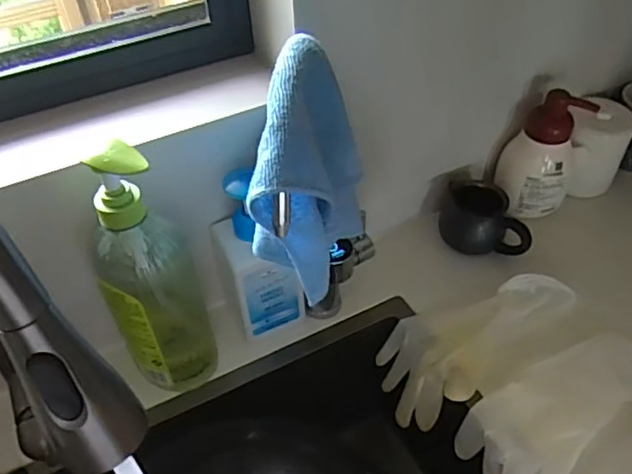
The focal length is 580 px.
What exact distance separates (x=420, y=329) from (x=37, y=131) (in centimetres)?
43.2

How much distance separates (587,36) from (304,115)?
0.546 metres

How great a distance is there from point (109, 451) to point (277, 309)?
0.299 metres

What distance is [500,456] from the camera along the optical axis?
53.1 centimetres

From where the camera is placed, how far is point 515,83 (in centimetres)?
68.5

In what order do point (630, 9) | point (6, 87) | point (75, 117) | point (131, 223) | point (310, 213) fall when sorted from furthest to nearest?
point (630, 9) > point (75, 117) > point (6, 87) > point (131, 223) > point (310, 213)

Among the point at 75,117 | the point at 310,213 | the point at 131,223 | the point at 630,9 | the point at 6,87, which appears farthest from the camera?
the point at 630,9

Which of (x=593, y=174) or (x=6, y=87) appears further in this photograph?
(x=593, y=174)

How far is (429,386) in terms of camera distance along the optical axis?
592 millimetres

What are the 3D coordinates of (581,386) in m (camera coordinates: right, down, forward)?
(0.246, 0.139, 0.541)

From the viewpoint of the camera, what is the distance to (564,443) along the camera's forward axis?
0.514m

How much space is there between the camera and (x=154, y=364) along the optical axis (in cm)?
53.9

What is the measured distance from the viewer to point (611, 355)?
1.844 ft

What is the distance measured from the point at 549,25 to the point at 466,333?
427 millimetres

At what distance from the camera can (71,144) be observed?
0.563 m

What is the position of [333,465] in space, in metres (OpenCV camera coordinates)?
(0.018, 0.237, 0.599)

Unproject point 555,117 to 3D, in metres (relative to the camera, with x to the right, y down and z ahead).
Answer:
(0.266, -0.133, 0.647)

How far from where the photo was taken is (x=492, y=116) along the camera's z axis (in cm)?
70.8

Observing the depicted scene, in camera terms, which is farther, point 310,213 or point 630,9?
point 630,9

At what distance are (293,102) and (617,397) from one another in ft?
1.372

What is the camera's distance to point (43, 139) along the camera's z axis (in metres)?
0.545

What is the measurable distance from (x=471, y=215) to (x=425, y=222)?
70 millimetres

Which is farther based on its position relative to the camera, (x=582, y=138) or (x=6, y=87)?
(x=582, y=138)
